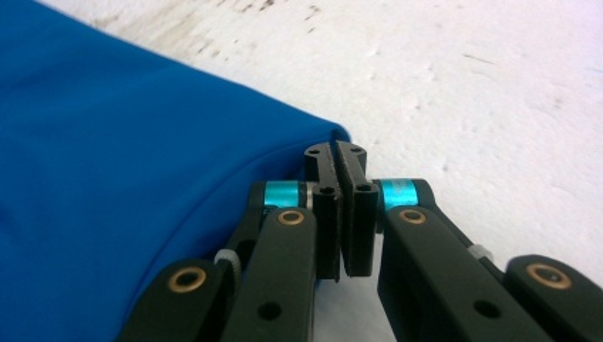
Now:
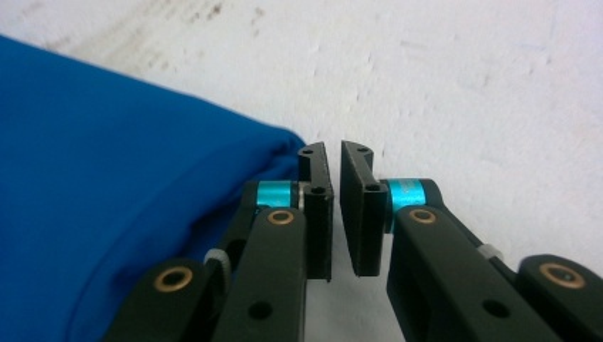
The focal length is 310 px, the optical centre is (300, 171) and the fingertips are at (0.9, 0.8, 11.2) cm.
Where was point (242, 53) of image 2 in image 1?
[296, 48]
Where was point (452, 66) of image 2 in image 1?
[520, 85]
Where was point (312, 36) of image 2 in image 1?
[370, 39]
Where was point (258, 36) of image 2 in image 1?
[313, 33]
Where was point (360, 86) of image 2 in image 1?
[421, 95]
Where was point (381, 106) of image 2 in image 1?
[444, 119]
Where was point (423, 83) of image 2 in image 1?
[488, 99]
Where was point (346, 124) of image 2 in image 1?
[406, 134]
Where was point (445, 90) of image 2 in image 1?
[513, 109]
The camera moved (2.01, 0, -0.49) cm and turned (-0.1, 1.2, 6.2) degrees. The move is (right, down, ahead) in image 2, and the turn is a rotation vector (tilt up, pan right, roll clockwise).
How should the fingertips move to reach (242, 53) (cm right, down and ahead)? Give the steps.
In image 1: (296, 48)
Lens distortion: small
Corrected for the turn = (296, 48) rotated by (0.1, -1.2, -6.2) degrees = (276, 49)
Disparity in x = 276 - 242 = 34 px
Pixels from centre = 276 - 300 = -24 px
Depth = (focal length × move right - pixels from centre × move ahead) / disparity = (310 × 2.01 - (-24) × (-0.49)) / 34 = (623.1 - 11.76) / 34 = 611.34 / 34 = 18.0 cm
Right of the camera = (x - centre x) × depth / focal length = (242 - 300) × 18.0 / 310 = -3.4 cm
Down from the camera = (y - centre y) × depth / focal length = (53 - 171) × 18.0 / 310 = -6.9 cm
Offset = (right, down, depth) - fingertips = (-3.4, -6.9, 18.0) - (0.9, 0.8, 11.2) = (-4.3, -7.7, 6.8) cm
Would the fingertips close on that exact spot? no
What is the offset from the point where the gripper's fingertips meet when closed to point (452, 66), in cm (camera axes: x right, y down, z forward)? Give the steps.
In image 1: (520, 85)
Lens distortion: small
Corrected for the turn = (520, 85) rotated by (0.1, -1.2, -6.2) degrees = (500, 63)
Disparity in x = 500 - 452 = 48 px
Pixels from centre = 500 - 300 = 200 px
Depth = (focal length × move right - pixels from centre × move ahead) / disparity = (310 × 2.01 - 200 × (-0.49)) / 48 = (623.1 - (-98)) / 48 = 721.1 / 48 = 15.0 cm
Right of the camera = (x - centre x) × depth / focal length = (452 - 300) × 15.0 / 310 = 7.4 cm
Down from the camera = (y - centre y) × depth / focal length = (66 - 171) × 15.0 / 310 = -5.1 cm
Offset = (right, down, depth) - fingertips = (7.4, -5.1, 15.0) - (0.9, 0.8, 11.2) = (6.5, -5.9, 3.8) cm
Would the fingertips close on that exact spot? no
